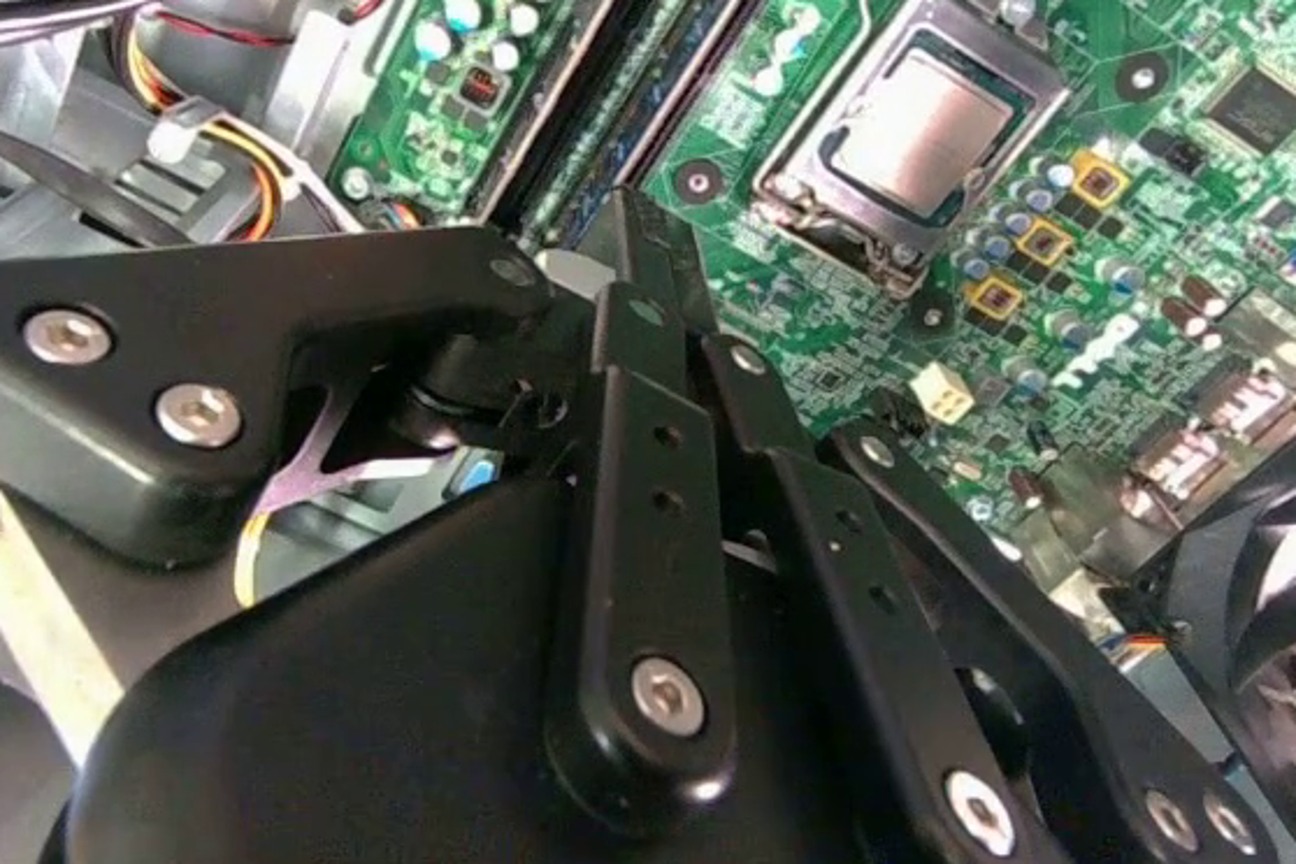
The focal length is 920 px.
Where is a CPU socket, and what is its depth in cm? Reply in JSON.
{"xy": [893, 152], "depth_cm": 21.8}
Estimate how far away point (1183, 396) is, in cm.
25.5
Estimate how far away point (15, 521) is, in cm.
7.2
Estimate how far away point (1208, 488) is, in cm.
25.7
